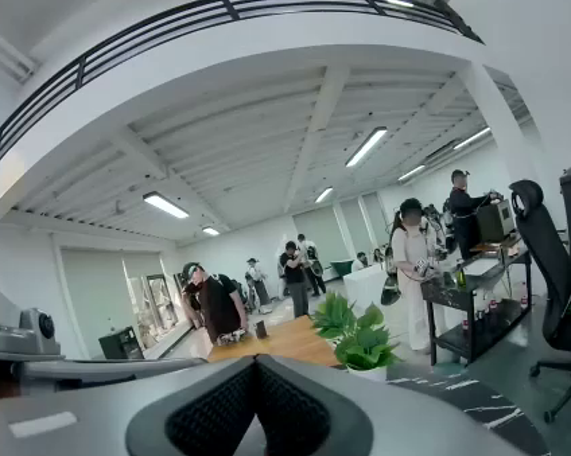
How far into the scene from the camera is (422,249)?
1829 millimetres

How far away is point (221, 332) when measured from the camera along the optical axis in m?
1.838

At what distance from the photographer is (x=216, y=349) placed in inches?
63.22

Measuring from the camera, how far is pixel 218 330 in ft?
6.039

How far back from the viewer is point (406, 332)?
2.280m

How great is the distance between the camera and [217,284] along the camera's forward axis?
6.460ft
